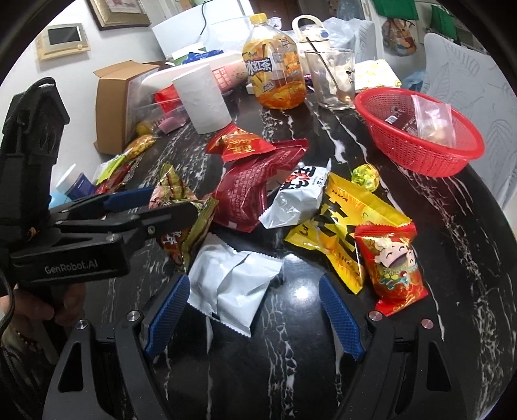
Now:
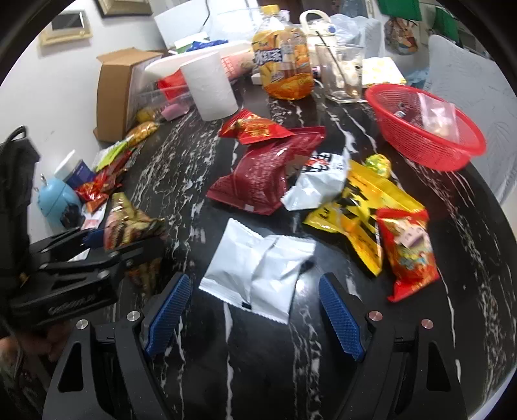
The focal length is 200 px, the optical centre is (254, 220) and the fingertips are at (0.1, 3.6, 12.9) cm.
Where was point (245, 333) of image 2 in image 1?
[225, 346]
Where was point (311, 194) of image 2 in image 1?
[289, 211]
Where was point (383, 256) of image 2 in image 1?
[363, 274]
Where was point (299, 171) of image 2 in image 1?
[279, 187]
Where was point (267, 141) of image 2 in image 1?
[249, 157]
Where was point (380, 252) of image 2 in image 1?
[360, 270]
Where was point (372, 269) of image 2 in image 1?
[352, 287]
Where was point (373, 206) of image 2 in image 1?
[352, 223]
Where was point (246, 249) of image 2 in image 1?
[216, 265]
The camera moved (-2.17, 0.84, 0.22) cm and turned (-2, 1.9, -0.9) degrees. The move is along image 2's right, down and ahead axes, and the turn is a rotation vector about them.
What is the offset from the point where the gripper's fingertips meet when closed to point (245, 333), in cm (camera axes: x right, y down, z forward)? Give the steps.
Match in image 1: (225, 346)
Lens distortion: too large to triangulate
Depth ≈ 12.8 cm
Right of the camera ≈ -0.6 cm
Down from the camera ≈ 8.2 cm
From the fingertips = (right, down, depth) - fingertips = (-0.6, 8.2, 12.8) - (0.1, 3.6, 12.9) = (-0.7, 4.6, -0.1) cm
Between the fingers? no
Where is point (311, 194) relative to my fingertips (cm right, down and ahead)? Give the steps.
Match in image 1: (289, 211)
Lens distortion: small
Without the rotation = (289, 211) rotated by (2, -1.9, 0.9) degrees = (282, 205)
Disparity in x = 282 - 311 = -29 px
Pixels from centre = 282 - 254 = 28 px
Depth = (focal length × move right - pixels from centre × move ahead) / disparity = (200 × (-2.17) - 28 × 0.22) / (-29) = (-434 - 6.16) / (-29) = -440.16 / (-29) = 15.2 cm
Right of the camera ≈ 4.5 cm
Down from the camera ≈ -2.1 cm
From the fingertips = (right, down, depth) - fingertips = (4.5, -2.1, 15.2) - (0.1, 3.6, 12.9) = (4.4, -5.7, 2.3) cm
Between the fingers? no
